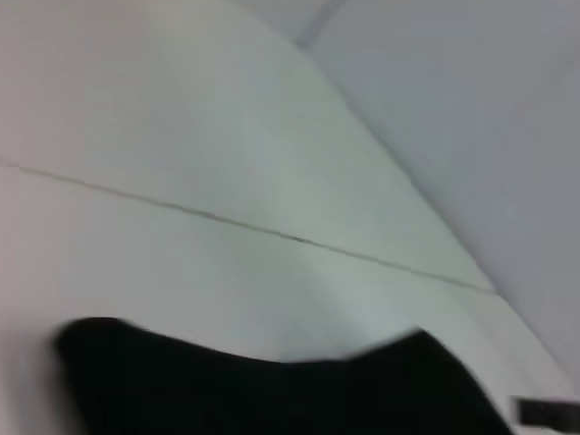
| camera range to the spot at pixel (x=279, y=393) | 13.2 inches |
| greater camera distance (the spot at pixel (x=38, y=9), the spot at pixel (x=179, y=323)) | the spot at pixel (x=38, y=9) |
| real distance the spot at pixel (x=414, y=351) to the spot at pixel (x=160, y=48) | 15.4 inches |
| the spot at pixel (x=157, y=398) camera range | 10.6 inches |
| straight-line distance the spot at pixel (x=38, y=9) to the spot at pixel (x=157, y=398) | 13.6 inches |
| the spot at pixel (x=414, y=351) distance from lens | 15.4 inches |
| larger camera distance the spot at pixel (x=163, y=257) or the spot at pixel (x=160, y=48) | the spot at pixel (x=160, y=48) |
